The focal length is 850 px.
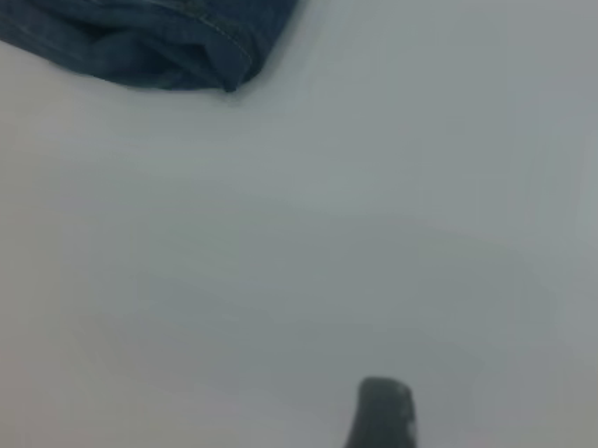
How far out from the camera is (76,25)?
52.9cm

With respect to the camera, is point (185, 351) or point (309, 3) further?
point (309, 3)

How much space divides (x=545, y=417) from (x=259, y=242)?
0.581ft

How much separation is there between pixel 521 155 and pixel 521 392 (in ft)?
0.490

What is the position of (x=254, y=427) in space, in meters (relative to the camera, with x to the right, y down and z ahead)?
(-0.022, 0.102, 0.426)

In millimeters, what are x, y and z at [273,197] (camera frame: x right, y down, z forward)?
(-15, -15, 491)

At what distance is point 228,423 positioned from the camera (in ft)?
1.401

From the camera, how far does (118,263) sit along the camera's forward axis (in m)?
0.470

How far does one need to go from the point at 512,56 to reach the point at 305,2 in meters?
0.142

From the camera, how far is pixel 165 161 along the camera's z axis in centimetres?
50.2

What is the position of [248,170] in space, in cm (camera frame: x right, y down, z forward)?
(-3.0, -3.1, 50.0)

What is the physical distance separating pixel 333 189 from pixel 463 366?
126 millimetres

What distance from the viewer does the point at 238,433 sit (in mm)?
425

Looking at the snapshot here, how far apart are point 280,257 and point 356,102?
119 mm

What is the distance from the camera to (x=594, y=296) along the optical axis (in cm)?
46.4

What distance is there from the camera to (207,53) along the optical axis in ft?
1.664

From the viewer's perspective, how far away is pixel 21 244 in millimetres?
476

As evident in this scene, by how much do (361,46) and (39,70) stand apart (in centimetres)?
20.4

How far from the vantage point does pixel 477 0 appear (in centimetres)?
57.5
